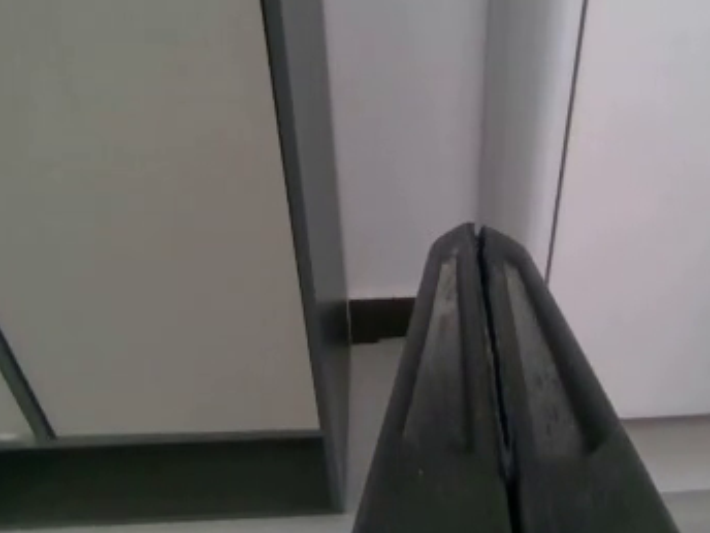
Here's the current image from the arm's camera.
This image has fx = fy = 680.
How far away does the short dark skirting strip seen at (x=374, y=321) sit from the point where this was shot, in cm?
I'd say 81.9 cm.
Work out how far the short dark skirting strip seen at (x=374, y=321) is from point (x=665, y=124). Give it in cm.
Somewhere around 47.5 cm.
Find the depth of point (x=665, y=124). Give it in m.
That's 0.403 m.
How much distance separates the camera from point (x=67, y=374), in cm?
About 53.0 cm from the camera.
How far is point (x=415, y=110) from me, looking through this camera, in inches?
About 26.6 in.
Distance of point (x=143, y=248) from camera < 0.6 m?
yes
